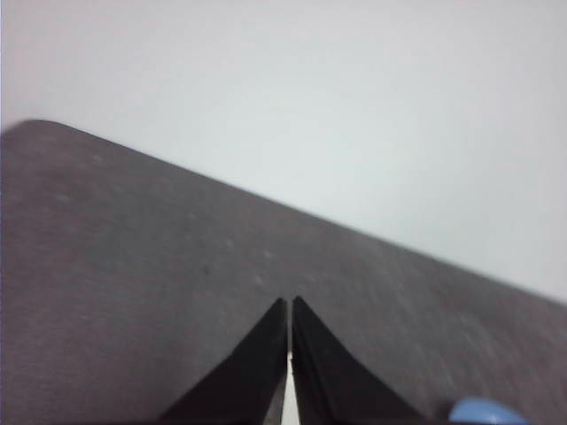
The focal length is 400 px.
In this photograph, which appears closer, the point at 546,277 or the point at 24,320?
the point at 24,320

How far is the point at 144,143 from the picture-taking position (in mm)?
720

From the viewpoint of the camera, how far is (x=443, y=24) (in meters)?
0.672

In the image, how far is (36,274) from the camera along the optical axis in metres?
0.421

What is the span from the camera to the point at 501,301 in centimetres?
87.9

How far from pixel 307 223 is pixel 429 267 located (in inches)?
11.34

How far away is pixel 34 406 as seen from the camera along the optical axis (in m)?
0.318

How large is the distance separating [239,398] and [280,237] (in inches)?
24.56

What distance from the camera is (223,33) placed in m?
0.646

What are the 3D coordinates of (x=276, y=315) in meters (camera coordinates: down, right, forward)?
(0.028, -0.004, 0.108)

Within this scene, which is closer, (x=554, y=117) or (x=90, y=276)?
(x=90, y=276)

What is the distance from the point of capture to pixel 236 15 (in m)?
0.636

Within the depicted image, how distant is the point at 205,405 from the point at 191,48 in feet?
2.195

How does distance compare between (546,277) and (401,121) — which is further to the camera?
(546,277)

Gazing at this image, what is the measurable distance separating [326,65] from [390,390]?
673 millimetres

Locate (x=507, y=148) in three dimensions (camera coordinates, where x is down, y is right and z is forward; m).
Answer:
(-0.127, 0.425, 0.792)

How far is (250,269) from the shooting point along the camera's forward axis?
23.05 inches
